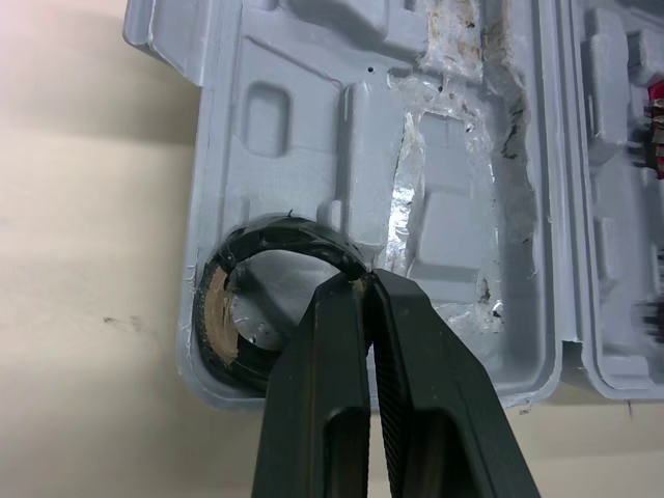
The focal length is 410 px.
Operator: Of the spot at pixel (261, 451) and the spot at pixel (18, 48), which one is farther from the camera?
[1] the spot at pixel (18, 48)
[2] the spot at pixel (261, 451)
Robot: [1]
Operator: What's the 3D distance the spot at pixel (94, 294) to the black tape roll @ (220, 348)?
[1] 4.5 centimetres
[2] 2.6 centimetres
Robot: [1]
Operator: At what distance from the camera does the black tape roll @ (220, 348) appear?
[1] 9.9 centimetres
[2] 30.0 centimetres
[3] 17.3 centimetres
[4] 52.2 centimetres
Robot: [1]
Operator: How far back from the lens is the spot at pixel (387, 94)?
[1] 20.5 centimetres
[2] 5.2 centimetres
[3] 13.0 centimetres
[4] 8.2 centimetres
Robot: [3]
